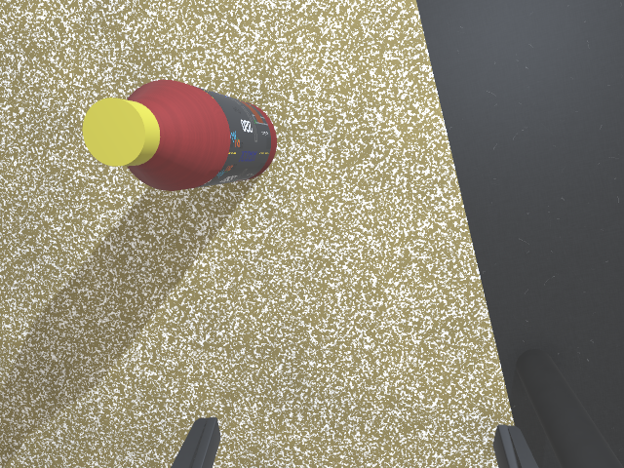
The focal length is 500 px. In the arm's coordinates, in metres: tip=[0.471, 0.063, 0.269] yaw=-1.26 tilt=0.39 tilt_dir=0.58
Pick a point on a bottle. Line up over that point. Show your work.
Bottle: at (180, 136)
Going straight down, the gripper lands at: (398, 236)
Error right in the image ≈ -0.104 m
Error up in the image ≈ 0.069 m
Image right, in the arm's axes = (cos(yaw), sin(yaw)) = (cos(-1.26), sin(-1.26)) = (0.306, -0.952)
Image up, in the arm's axes = (-sin(yaw), cos(yaw)) = (0.952, 0.306)
Move = error right × image right + error up × image up = -0.104 × (0.306, -0.952) + 0.069 × (0.952, 0.306) = (0.034, 0.120) m
New position = tip + move = (0.471, 0.063) + (0.034, 0.120) = (0.505, 0.183) m
Length of the move = √(0.034² + 0.120²) = 0.125 m
Already lined up (within 0.02 m)? 0.125 ≥ 0.02, so no
